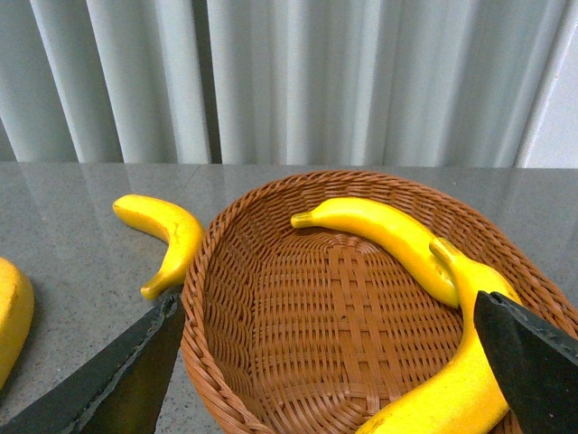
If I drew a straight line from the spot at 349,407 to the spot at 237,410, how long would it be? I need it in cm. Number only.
9.4
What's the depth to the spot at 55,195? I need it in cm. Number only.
51.1
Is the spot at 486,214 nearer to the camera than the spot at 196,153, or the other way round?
spot at 486,214
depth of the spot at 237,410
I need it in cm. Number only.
16.1
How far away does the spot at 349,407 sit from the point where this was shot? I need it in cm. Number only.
22.6
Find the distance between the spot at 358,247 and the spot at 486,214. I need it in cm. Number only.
21.3
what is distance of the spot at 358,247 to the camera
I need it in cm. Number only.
37.7
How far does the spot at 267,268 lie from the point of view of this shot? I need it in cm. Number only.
34.9
